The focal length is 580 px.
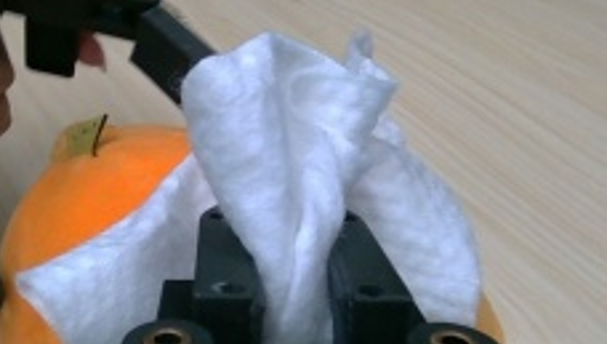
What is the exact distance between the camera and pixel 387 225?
4.48 inches

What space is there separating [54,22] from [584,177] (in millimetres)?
259

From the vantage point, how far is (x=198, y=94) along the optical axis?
0.09 meters

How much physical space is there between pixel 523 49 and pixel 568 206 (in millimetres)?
141

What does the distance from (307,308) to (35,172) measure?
250mm

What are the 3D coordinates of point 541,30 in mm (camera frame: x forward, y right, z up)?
(417, 155, 93)

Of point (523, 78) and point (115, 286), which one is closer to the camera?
point (115, 286)

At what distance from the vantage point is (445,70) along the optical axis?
376mm

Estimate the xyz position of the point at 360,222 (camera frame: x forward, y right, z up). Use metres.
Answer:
(0.098, 0.009, -0.009)

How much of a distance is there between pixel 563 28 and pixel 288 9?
0.18m

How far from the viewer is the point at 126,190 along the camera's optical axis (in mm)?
120

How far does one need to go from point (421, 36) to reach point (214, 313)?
361 mm

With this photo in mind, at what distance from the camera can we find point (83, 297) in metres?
0.09

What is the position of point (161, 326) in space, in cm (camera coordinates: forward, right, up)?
(6.7, -1.7, -1.9)

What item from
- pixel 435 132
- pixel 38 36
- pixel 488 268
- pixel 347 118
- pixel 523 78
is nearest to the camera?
pixel 347 118

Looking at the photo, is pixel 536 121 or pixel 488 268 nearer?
pixel 488 268

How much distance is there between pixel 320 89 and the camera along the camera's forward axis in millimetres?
99

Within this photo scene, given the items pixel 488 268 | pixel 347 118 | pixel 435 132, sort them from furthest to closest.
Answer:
pixel 435 132
pixel 488 268
pixel 347 118

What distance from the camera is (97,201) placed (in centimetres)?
12.0

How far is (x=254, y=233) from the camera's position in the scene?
0.08m

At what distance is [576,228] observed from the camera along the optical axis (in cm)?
28.5

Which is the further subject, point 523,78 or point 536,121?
point 523,78

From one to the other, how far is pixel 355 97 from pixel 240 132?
0.074ft
